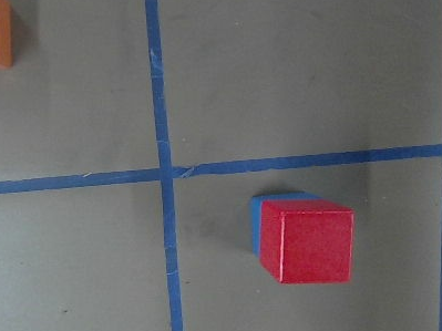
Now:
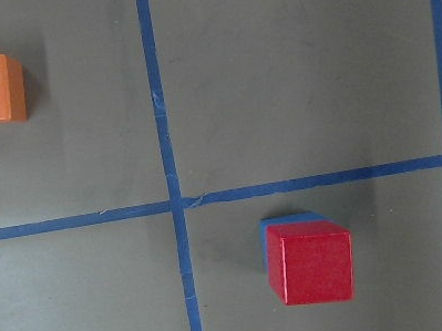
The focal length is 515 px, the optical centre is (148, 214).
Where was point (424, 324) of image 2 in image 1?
[405, 316]
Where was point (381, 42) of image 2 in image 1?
[391, 21]
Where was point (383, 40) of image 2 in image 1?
[394, 19]
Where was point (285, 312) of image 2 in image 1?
[269, 294]
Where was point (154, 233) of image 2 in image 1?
[139, 201]
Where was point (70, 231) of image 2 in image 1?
[49, 193]
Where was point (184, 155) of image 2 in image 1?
[178, 121]
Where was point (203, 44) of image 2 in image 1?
[209, 3]
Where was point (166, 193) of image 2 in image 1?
[156, 160]
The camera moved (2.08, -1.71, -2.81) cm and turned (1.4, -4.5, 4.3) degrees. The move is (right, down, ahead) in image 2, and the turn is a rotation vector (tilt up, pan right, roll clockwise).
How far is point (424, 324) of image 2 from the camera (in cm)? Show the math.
Match in image 1: (405, 316)
Lens distortion: small
Corrected for the turn = (405, 316) rotated by (-1.4, 4.5, -4.3) degrees = (467, 312)
Parallax in x = 467 - 424 = 43 px
Pixels from centre = 467 - 148 = 319 px
Depth = (focal length · move right - pixels from centre · move ahead) / parallax = (515 · 2.08 - 319 · (-2.81)) / 43 = (1071.2 - (-896.39)) / 43 = 1967.59 / 43 = 45.8 cm
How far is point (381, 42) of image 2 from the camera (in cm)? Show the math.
Match in image 1: (391, 21)
Lens distortion: small
Corrected for the turn = (391, 21) rotated by (-1.4, 4.5, -4.3) degrees = (424, 8)
Parallax in x = 424 - 381 = 43 px
Pixels from centre = 424 - 148 = 276 px
Depth = (focal length · move right - pixels from centre · move ahead) / parallax = (515 · 2.08 - 276 · (-2.81)) / 43 = (1071.2 - (-775.56)) / 43 = 1846.76 / 43 = 42.9 cm
